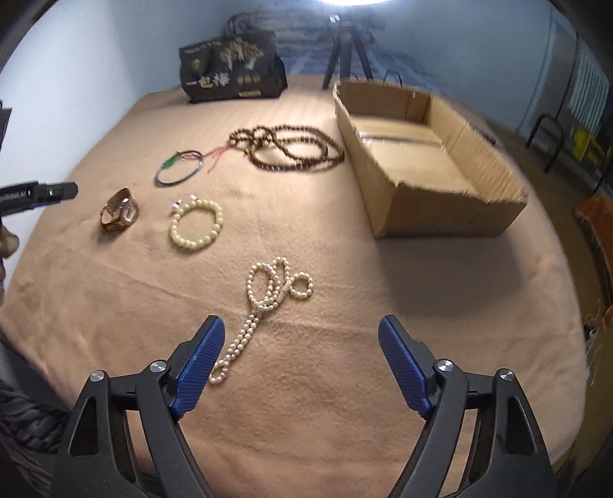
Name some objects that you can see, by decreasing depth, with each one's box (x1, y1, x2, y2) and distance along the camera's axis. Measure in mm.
1. black gift bag: [179, 31, 287, 102], 340 mm
2. dark cord bracelet: [154, 150, 205, 187], 286 mm
3. brown bead necklace: [229, 125, 345, 171], 282 mm
4. cardboard box: [333, 80, 528, 237], 248 mm
5. white pearl necklace: [169, 195, 224, 251], 225 mm
6. brown wristwatch: [100, 188, 139, 232], 209 mm
7. white pearl necklace: [209, 256, 314, 384], 175 mm

